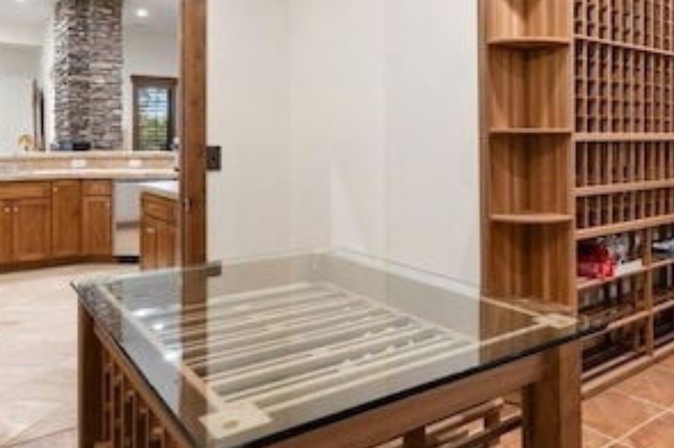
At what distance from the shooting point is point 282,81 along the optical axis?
333 cm

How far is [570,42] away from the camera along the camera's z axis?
278cm

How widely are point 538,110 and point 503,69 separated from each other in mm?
285

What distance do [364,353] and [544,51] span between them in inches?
88.1

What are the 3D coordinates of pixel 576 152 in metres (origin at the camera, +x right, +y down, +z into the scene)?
(1.25, -0.37, 2.95)

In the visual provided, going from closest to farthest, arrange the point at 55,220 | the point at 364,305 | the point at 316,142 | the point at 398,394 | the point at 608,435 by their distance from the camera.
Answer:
the point at 398,394, the point at 364,305, the point at 608,435, the point at 316,142, the point at 55,220

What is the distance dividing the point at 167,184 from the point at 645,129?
373cm

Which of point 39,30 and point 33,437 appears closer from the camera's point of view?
point 33,437

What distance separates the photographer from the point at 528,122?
10.0ft

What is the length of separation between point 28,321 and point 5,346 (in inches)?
21.6

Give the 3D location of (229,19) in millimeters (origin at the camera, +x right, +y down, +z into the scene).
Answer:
(-538, -1076, 3150)

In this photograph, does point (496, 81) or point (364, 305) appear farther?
point (496, 81)

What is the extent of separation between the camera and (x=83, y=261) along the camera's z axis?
22.1 feet

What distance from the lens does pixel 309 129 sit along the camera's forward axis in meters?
3.24

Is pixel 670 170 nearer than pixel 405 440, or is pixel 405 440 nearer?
pixel 405 440

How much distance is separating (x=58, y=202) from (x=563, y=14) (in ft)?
17.7

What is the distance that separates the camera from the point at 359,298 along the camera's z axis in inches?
68.4

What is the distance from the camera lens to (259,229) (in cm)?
337

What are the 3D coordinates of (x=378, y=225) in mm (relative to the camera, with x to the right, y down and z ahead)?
(208, -8, 2794)

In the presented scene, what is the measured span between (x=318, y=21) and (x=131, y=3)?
211 inches

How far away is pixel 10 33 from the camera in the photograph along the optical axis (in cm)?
926

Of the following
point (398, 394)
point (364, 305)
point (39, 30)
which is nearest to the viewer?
point (398, 394)

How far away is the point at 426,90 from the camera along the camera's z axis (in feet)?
9.17
